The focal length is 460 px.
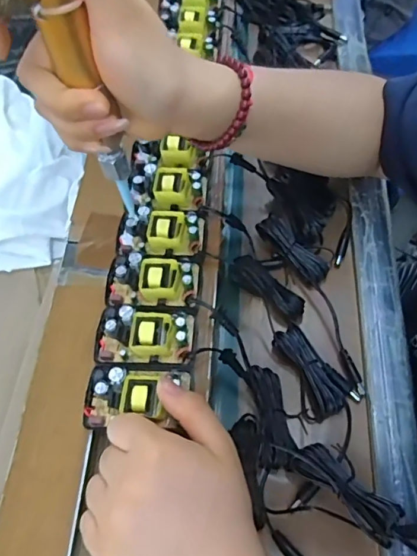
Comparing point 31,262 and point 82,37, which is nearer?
point 82,37

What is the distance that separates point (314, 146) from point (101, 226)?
0.18 m

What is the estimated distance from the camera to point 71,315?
36.0 cm

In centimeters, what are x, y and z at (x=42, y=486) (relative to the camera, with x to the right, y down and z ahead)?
(-10.2, 13.0, 30.1)

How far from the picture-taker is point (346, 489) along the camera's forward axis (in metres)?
0.30

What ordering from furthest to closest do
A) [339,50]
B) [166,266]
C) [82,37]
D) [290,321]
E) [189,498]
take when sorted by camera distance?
[339,50] → [290,321] → [166,266] → [189,498] → [82,37]

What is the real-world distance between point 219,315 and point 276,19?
423 millimetres

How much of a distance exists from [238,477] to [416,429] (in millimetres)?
154

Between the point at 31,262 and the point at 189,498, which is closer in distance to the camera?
the point at 189,498

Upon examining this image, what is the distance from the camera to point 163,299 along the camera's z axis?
344 millimetres

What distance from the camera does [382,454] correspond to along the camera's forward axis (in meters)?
0.33

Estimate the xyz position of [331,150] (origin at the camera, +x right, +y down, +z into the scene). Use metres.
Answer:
(0.099, -0.102, 0.361)

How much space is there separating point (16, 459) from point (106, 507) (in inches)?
3.65

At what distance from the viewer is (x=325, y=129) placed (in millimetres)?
342

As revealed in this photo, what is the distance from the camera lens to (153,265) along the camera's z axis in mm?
342

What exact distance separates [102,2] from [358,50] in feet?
1.30

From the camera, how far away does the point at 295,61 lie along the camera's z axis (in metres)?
0.52

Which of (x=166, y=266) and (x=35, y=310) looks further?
(x=35, y=310)

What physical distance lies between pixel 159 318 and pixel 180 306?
24 mm

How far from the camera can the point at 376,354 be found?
0.36 metres

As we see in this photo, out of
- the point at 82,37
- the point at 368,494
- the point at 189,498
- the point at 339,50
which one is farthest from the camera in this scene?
the point at 339,50

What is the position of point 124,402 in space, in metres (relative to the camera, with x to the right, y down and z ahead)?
(-0.051, 0.078, 0.296)

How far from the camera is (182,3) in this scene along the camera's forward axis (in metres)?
0.48
